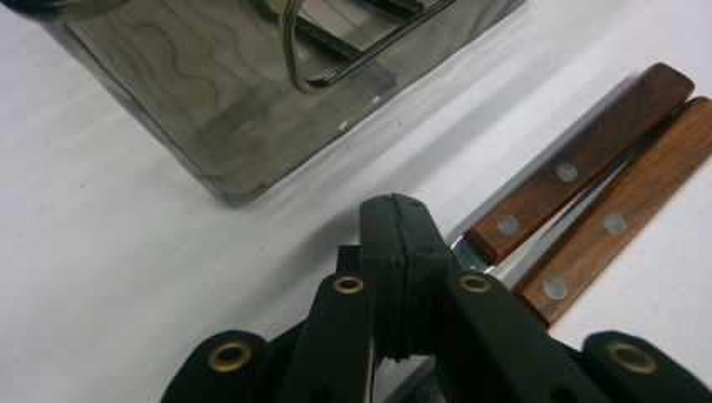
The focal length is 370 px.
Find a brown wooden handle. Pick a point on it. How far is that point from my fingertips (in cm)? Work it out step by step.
Where the fingertips would meet: at (387, 225), depth ≈ 11.4 cm
Brown wooden handle: at (638, 109), depth ≈ 12.0 cm
Ahead = object depth - fingertip depth = 12.0 - 11.4 = 0.6 cm
Right of the fingertips ≈ 8.4 cm
Down from the fingertips ≈ -3.8 cm
Distance = sqrt(ahead^2 + right^2 + down^2) = sqrt(0.6^2 + 8.4^2 + (-3.8)^2) = 9.2 cm
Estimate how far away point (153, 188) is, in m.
0.127
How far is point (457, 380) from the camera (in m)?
0.066
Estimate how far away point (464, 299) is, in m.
0.065
